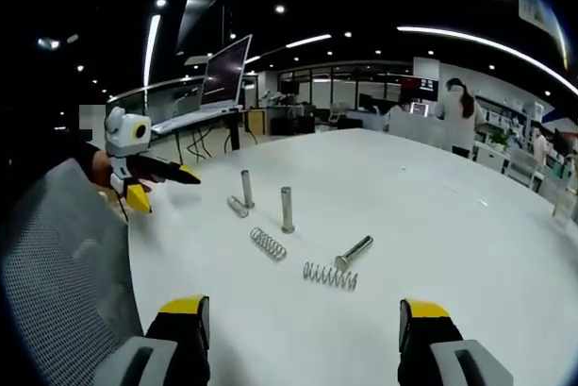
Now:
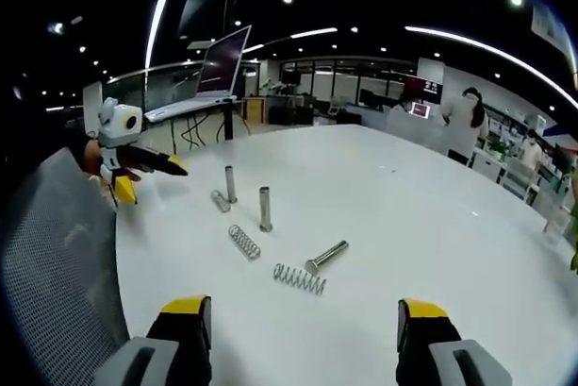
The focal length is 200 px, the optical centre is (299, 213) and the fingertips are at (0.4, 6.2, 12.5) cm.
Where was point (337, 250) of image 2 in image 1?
[364, 245]
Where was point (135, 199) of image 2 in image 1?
[149, 207]
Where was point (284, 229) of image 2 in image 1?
[305, 230]
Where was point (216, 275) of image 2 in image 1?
[239, 278]
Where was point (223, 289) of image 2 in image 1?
[248, 291]
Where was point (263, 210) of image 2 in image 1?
[285, 212]
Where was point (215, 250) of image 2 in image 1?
[236, 255]
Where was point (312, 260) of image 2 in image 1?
[341, 256]
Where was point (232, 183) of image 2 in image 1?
[249, 188]
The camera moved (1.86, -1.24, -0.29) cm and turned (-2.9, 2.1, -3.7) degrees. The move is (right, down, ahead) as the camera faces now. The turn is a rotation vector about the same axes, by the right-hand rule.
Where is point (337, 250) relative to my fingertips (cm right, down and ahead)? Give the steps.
Same point in image 1: (364, 245)
Lens distortion: too large to triangulate
Depth ≈ 22.2 cm
Right of the camera ≈ 4.4 cm
Down from the camera ≈ 4.2 cm
From the fingertips = (right, down, depth) - fingertips = (4.4, 4.2, 22.2) - (0.4, 6.2, 12.5) = (4.0, -2.0, 9.7) cm
Is that point where the fingertips would close? no
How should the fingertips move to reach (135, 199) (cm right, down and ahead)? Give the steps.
Same point in image 1: (149, 207)
Lens distortion: significant, but it mostly cancels in the depth
Corrected for the turn = (149, 207) rotated by (2.9, -2.1, 3.7) degrees = (138, 186)
Shift in y = 186 - 199 = -13 px
Pixels from centre = 186 - 213 = -27 px
Depth = (focal length * move down - pixels from centre * move ahead) / shift = (200 * (-1.24) - (-27) * (-0.29)) / (-13) = (-248 - 7.83) / (-13) = -255.83 / (-13) = 19.7 cm
Right of the camera ≈ -21.7 cm
Down from the camera ≈ -1.9 cm
From the fingertips = (right, down, depth) - fingertips = (-21.7, -1.9, 19.7) - (0.4, 6.2, 12.5) = (-22.1, -8.1, 7.2) cm
Is that point where the fingertips would close? no
